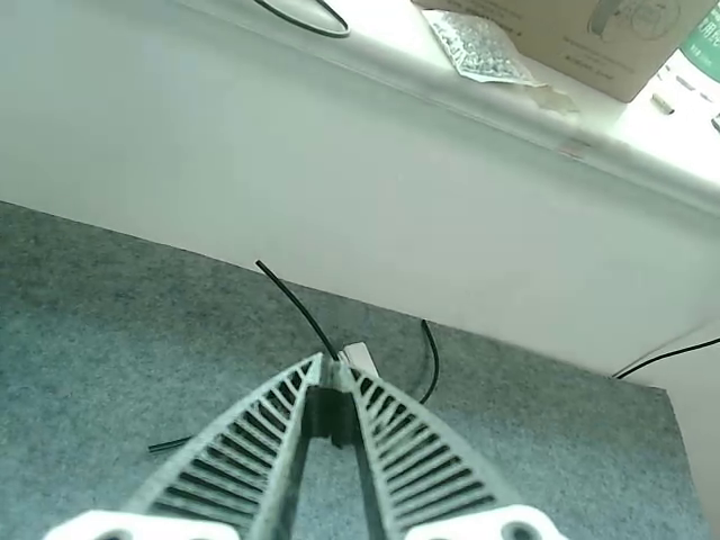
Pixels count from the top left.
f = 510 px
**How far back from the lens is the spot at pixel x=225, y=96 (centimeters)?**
Roughly 36.0 cm.

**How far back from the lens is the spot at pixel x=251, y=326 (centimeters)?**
Roughly 45.9 cm.

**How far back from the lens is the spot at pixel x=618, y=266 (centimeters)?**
Roughly 46.5 cm.

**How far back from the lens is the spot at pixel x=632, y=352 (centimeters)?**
Roughly 56.3 cm.

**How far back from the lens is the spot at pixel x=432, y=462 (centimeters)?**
Roughly 9.6 cm.

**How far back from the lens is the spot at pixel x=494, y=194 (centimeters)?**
Roughly 41.0 cm.

